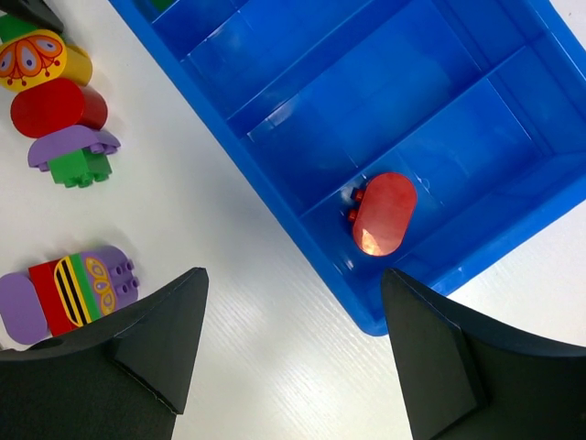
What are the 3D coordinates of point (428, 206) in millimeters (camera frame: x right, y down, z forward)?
(104, -14, 291)

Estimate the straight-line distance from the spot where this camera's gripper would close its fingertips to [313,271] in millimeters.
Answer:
161

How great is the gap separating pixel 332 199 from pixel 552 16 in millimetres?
178

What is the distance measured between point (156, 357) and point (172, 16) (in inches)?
9.30

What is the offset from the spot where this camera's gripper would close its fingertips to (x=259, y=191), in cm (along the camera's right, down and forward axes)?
(-2.2, -4.2, 7.4)

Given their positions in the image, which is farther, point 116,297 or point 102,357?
point 116,297

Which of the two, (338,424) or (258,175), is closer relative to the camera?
(258,175)

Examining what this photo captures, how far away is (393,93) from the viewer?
0.285 meters

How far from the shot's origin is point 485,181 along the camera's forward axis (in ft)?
0.939

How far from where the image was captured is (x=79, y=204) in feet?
1.044

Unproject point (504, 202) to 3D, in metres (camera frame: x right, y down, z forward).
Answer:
(0.146, -0.016, 0.256)

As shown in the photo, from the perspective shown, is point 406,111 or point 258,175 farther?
point 406,111

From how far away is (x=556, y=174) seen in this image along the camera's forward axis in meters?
0.238

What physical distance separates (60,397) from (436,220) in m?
0.280

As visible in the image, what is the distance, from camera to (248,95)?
294 millimetres

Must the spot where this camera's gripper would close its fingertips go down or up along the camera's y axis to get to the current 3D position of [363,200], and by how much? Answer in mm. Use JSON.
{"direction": "up", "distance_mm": 39}

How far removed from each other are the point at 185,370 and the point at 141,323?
40 mm

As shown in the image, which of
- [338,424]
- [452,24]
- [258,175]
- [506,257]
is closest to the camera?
[258,175]

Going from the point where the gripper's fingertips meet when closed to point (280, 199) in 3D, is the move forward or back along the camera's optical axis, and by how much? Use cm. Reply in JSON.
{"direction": "forward", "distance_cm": 7.2}

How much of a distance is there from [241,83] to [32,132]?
0.559 ft

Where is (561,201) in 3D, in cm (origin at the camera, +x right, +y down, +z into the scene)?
(15.5, -1.4, 21.0)

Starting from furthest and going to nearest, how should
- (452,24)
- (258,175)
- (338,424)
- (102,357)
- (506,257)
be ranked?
(338,424) > (506,257) > (452,24) > (258,175) > (102,357)

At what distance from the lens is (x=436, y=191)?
0.290m

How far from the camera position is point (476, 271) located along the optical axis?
0.219m

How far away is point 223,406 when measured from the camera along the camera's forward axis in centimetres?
32.6

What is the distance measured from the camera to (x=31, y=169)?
318 millimetres

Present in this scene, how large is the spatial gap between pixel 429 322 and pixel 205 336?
264 millimetres
